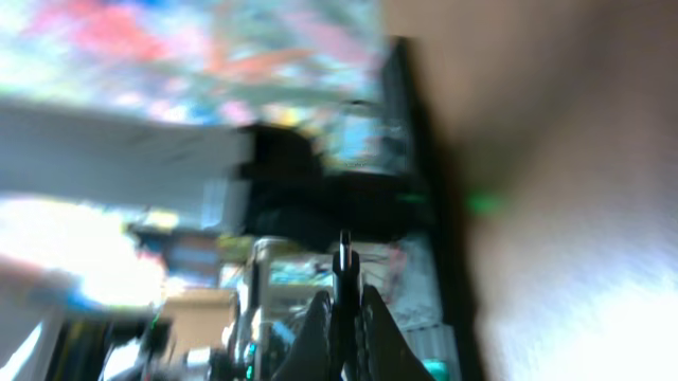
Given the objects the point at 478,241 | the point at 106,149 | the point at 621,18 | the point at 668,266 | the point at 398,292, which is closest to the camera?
the point at 668,266

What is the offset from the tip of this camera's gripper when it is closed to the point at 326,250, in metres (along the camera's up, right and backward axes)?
(-0.012, -0.007, -0.169)

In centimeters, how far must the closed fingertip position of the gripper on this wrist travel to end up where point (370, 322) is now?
2.4

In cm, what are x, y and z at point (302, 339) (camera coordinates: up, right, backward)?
(-2.9, -0.7, -6.7)

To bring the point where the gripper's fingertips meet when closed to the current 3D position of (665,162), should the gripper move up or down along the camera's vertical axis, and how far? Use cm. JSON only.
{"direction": "up", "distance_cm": 4.6}

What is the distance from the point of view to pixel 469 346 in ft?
0.82

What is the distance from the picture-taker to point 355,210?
27.1 centimetres

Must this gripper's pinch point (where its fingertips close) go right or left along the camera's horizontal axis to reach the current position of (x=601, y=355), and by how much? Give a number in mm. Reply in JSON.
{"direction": "right", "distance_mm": 127}

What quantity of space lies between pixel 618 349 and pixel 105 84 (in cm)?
120.3

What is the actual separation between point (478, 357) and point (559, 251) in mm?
103

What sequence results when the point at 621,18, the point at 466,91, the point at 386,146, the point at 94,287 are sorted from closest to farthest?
the point at 621,18 < the point at 466,91 < the point at 386,146 < the point at 94,287

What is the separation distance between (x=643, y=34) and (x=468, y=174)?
0.13 meters

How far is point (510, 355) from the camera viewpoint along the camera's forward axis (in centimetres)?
21.4

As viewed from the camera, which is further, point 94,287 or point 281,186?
point 94,287

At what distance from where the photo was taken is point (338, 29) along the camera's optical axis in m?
0.85

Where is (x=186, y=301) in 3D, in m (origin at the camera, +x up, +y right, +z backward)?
(-1.150, -1.526, -3.505)

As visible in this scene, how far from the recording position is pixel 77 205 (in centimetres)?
21.6

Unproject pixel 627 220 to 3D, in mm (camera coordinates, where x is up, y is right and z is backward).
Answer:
(-14, 133, -156)

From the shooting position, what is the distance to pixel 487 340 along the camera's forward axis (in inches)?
9.18

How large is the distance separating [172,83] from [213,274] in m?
1.45

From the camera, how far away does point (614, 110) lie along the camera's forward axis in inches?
6.47

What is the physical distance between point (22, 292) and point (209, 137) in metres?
3.86

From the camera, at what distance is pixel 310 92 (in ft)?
3.46

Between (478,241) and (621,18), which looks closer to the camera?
(621,18)

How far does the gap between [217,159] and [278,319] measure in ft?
4.22

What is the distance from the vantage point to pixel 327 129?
4.004ft

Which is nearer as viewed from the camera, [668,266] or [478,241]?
[668,266]
